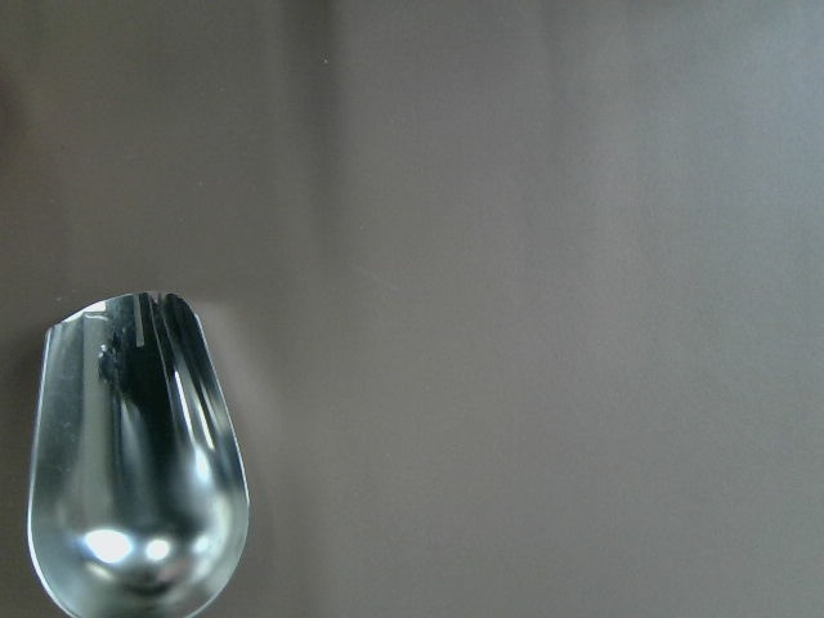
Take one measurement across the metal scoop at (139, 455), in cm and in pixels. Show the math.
True size: about 8.8 cm
Endpoints: (32, 455), (238, 455)
Apparent size = 238 - 32 = 206 px
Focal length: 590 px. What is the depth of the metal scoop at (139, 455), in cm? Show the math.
Depth = focal length * true size / apparent size = 590 * 8.8 / 206 = 25.2 cm
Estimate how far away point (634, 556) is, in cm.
30.8
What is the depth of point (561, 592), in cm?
30.8
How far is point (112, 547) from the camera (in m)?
0.27
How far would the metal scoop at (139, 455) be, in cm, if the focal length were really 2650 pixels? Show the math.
Depth = focal length * true size / apparent size = 2650 * 8.8 / 206 = 113.2 cm
